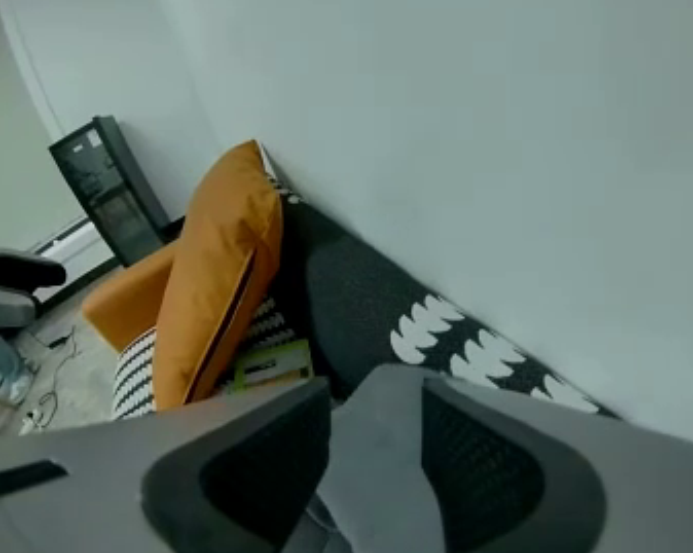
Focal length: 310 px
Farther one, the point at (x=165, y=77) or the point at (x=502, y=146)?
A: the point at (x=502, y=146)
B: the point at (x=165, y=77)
B

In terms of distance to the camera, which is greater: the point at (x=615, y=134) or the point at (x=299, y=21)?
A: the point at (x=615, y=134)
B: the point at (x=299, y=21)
B

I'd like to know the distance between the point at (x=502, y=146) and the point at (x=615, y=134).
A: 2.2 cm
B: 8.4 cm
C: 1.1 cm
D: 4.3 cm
B

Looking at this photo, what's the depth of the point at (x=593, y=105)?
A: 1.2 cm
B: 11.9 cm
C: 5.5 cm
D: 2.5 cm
B

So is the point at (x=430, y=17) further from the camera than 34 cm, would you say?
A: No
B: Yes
A

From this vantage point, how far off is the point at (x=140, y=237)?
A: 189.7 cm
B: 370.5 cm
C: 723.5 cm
A

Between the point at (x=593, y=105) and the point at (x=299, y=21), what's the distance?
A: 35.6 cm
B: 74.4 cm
A

